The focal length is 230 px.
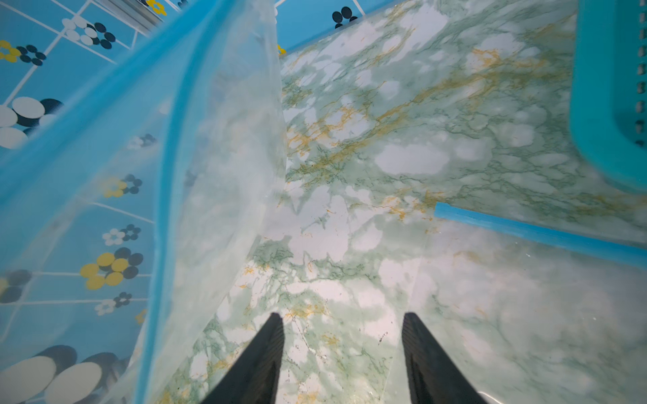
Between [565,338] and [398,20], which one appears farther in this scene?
[398,20]

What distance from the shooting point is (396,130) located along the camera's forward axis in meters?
0.280

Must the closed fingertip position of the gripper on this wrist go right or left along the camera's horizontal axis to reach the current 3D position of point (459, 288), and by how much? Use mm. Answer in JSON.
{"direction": "right", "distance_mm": 106}

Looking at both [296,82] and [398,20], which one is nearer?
[398,20]

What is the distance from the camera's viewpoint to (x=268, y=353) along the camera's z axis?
0.075m

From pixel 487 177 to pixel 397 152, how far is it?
0.312 ft

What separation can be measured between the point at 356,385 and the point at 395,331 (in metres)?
0.063

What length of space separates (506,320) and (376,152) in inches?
7.77

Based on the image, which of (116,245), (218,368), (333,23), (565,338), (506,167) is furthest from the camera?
(116,245)

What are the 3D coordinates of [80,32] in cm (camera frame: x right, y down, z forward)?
(-51.4, -30.8, 45.2)

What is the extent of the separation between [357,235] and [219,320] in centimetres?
26.2

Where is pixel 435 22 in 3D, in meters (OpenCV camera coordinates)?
(0.130, -0.216, 0.299)

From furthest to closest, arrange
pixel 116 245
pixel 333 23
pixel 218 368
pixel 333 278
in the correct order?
1. pixel 116 245
2. pixel 333 23
3. pixel 218 368
4. pixel 333 278

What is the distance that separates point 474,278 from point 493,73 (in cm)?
19.7

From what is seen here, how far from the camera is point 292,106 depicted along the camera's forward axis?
420mm

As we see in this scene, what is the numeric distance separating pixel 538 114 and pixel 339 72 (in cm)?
27.5

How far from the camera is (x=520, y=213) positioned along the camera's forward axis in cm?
19.0

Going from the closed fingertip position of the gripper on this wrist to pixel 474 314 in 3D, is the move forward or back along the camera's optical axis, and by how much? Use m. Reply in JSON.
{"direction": "forward", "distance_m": 0.090}

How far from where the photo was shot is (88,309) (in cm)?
47.6

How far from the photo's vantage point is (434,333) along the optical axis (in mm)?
196

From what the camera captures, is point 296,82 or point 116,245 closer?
point 296,82

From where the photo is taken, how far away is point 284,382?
0.258 meters

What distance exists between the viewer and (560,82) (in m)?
0.202

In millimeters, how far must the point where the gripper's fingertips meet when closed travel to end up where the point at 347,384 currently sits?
176

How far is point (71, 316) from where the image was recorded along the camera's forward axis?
1.508 feet

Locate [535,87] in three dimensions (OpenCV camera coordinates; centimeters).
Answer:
(18.7, -9.7, 21.2)

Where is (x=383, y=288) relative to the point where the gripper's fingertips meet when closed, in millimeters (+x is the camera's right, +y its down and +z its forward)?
(48, 35, 136)
